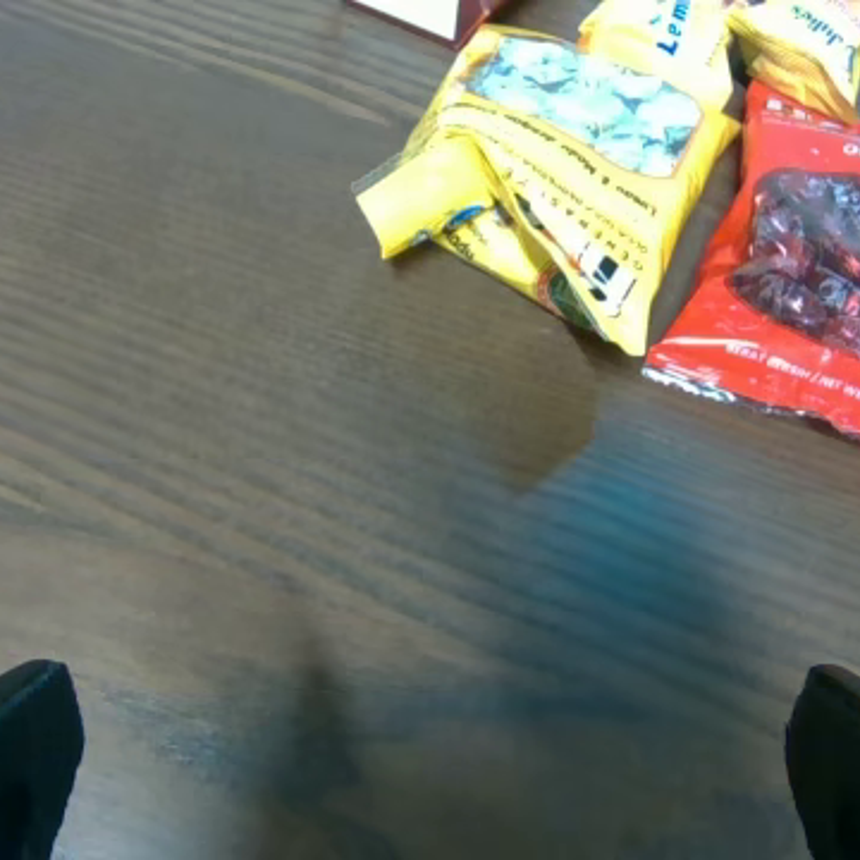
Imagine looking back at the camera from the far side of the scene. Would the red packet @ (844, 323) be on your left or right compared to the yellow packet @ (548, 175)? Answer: left
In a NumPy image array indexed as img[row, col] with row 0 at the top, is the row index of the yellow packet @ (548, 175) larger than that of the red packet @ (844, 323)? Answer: no
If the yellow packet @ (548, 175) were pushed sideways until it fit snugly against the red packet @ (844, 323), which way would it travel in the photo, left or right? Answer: right
